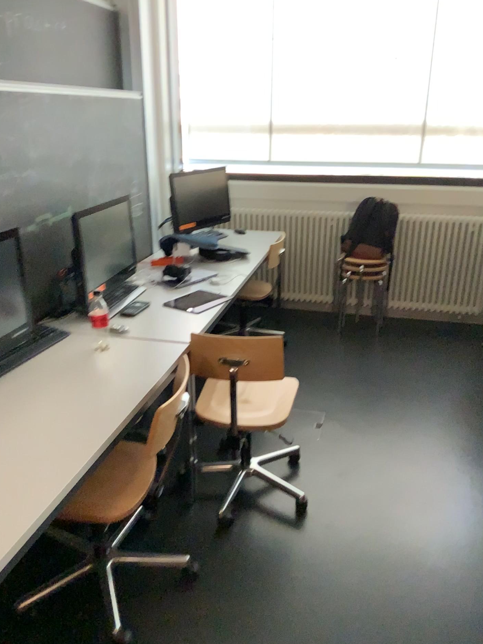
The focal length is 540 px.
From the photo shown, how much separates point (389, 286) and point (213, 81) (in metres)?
2.19

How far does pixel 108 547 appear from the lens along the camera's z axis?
193 centimetres

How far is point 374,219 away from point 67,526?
9.64 feet

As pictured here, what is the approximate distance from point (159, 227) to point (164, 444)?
1.59m

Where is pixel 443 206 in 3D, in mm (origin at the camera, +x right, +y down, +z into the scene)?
(1507, -860, 4051)

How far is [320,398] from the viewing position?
10.4 feet

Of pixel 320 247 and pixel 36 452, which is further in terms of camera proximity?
pixel 320 247

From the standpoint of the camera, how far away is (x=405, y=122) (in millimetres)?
4134

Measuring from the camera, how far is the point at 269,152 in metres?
4.46

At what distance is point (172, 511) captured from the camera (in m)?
2.27

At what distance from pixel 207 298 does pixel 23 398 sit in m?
1.10

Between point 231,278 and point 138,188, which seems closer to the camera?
point 231,278

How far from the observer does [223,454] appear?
2.62 meters

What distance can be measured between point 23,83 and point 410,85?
2984 mm

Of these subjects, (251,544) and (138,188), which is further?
(138,188)

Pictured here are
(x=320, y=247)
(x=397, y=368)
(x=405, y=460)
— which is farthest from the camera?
(x=320, y=247)

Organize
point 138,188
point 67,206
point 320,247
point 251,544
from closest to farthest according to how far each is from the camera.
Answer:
point 251,544, point 67,206, point 138,188, point 320,247

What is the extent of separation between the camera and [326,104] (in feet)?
13.9

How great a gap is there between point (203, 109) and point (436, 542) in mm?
3644

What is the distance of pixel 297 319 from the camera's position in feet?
14.5

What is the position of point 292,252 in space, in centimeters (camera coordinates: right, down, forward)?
(42, -56, 443)

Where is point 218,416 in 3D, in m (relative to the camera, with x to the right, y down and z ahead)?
(-0.10, 0.39, 2.24)

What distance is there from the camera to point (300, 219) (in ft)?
14.3
